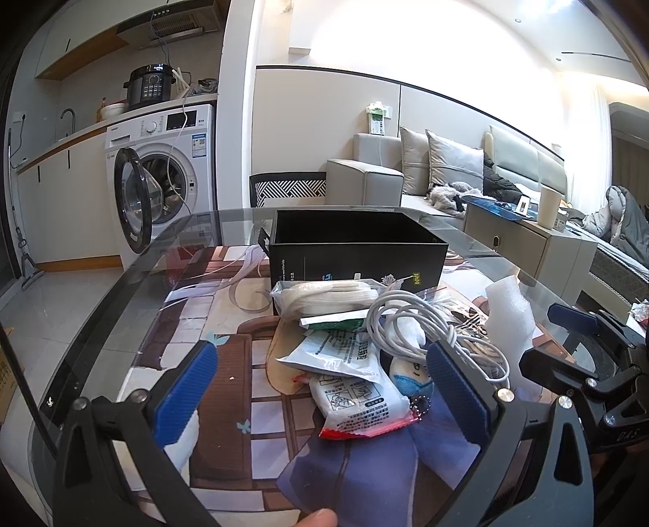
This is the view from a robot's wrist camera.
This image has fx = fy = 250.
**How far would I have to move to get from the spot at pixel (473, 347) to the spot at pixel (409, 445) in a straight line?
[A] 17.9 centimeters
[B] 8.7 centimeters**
[B] 8.7 centimeters

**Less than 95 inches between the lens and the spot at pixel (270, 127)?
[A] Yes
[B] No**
[A] Yes

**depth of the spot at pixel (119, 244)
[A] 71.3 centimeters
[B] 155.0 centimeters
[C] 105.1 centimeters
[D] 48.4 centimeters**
[C] 105.1 centimeters

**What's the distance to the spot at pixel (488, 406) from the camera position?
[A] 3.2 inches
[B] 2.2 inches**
[B] 2.2 inches

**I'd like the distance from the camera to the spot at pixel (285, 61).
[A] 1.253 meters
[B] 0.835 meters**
[A] 1.253 meters

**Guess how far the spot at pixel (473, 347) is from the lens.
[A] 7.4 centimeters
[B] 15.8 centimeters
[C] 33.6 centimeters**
[B] 15.8 centimeters

